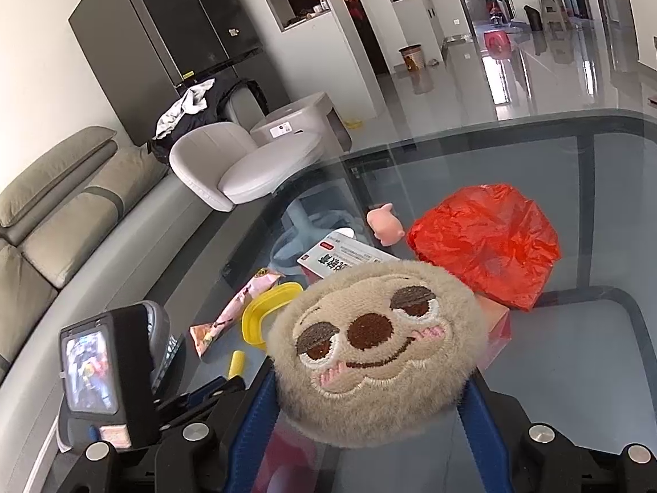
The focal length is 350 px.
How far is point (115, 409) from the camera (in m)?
0.131
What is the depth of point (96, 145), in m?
1.218
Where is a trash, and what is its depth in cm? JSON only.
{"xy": [487, 235], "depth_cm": 22.2}
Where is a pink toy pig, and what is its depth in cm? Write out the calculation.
Position in the image: (386, 227)
Endpoints: (377, 209), (394, 244)
Apparent size = sqrt((394 - 377)^2 + (244 - 209)^2) = 39 px
True size: about 4.1 cm
Depth = focal length * true size / apparent size = 350 * 4.1 / 39 = 36.8 cm
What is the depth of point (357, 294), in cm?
11.4
